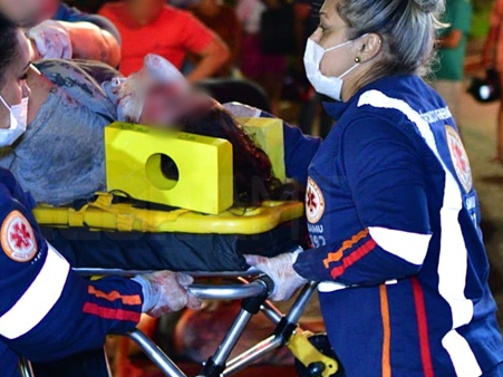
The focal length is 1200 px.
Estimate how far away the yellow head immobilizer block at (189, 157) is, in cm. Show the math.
Edges: (105, 157), (232, 179)
True span ≈ 35.2 cm
Apparent span = √((232 − 105)² + (179 − 157)²) = 129 px
Depth = focal length × true span / apparent span = 1200 × 35.2 / 129 = 327.4 cm
